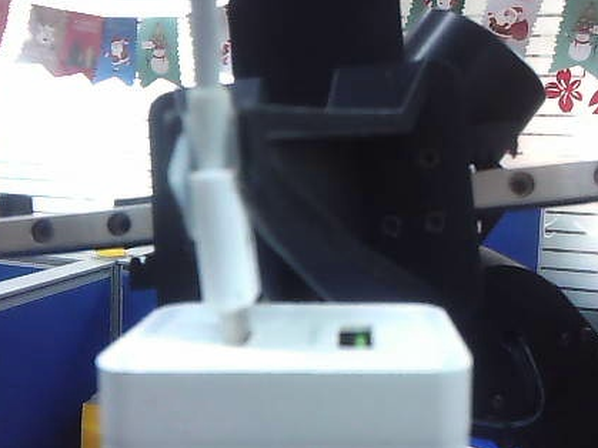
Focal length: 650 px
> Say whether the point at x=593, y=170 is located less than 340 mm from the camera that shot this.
yes
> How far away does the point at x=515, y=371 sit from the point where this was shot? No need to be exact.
roughly 249 mm
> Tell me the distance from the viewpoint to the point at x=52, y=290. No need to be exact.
roughly 852 mm
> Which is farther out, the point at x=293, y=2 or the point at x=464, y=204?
the point at x=293, y=2
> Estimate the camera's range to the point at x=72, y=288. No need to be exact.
roughly 878 mm
